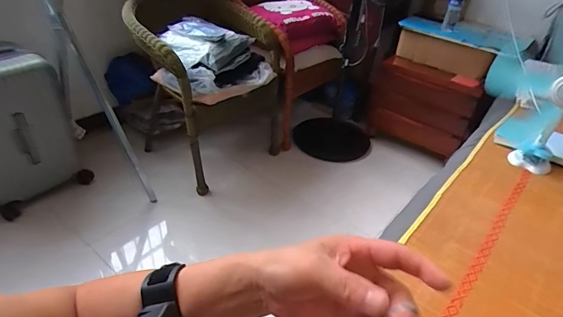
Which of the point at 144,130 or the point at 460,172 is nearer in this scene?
the point at 460,172

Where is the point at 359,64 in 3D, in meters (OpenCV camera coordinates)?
(0.391, -0.475, 1.875)

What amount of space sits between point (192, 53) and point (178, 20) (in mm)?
194

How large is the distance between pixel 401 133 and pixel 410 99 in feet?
0.630

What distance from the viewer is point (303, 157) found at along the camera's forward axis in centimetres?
188.4

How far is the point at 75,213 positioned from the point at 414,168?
4.913 feet

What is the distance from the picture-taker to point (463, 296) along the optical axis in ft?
2.367

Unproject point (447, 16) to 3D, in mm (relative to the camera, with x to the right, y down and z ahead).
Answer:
(789, -675, 1767)

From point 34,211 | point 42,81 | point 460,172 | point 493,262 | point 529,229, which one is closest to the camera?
point 493,262

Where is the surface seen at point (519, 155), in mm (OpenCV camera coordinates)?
(731, -10, 1145)

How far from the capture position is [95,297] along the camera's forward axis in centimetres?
35.2

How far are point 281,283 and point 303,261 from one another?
0.026m

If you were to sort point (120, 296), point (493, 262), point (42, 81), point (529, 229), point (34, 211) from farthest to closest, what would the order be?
point (34, 211) > point (42, 81) > point (529, 229) > point (493, 262) > point (120, 296)

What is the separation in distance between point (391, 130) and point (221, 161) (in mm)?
934

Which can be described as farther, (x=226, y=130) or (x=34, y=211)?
(x=226, y=130)

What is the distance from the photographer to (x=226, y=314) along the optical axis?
1.055ft

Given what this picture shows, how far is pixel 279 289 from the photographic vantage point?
0.287 m

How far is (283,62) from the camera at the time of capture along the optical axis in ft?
5.463

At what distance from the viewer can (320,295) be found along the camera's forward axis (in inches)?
10.93

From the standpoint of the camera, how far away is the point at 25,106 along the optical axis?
3.996 ft

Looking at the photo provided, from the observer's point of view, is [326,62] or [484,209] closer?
[484,209]

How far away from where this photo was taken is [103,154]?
160.0 centimetres

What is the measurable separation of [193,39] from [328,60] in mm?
740
